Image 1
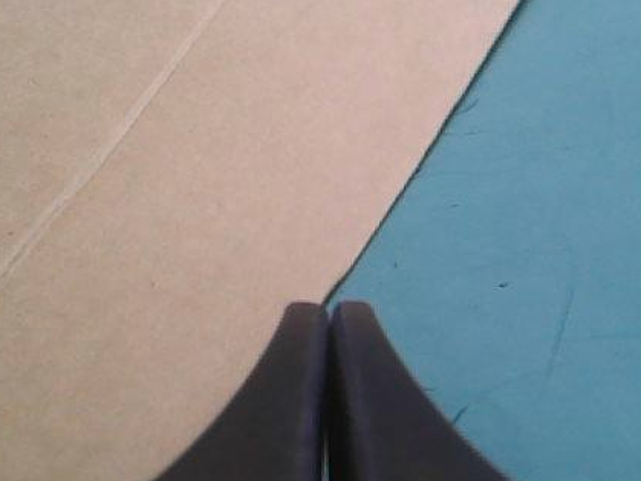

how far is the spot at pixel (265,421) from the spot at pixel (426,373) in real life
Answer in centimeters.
about 9.9cm
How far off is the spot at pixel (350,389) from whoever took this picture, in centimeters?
about 9.5cm
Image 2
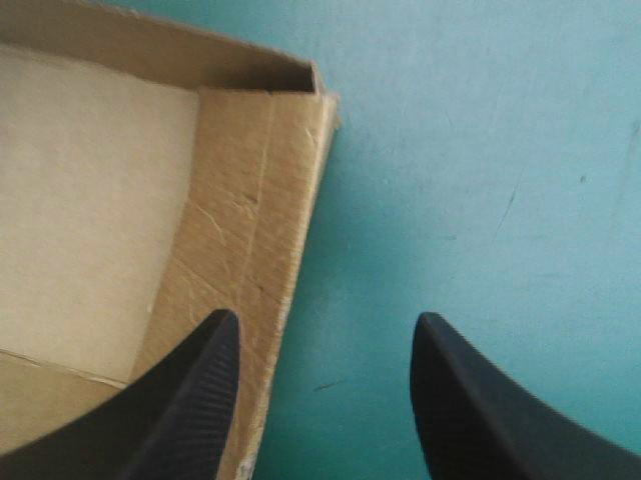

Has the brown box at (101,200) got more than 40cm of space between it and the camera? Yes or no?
no
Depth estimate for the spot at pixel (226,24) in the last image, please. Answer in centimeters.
about 27.0cm
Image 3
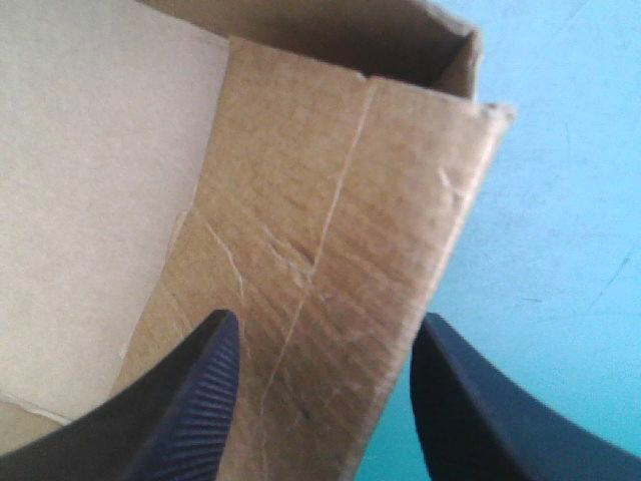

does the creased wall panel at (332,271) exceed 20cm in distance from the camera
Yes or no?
no
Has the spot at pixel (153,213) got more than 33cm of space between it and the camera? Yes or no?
no
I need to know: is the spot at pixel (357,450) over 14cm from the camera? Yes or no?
no
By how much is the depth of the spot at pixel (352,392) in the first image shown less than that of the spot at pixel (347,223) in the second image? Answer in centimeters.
17.7cm
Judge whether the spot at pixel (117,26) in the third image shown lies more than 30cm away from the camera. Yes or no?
no
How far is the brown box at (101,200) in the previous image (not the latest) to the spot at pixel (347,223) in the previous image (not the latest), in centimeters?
about 13.6cm
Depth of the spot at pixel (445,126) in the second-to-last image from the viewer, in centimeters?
about 26.6cm
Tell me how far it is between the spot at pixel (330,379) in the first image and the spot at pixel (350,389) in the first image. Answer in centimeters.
about 0.8cm
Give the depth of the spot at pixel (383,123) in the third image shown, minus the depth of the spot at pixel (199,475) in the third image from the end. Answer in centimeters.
2.6cm
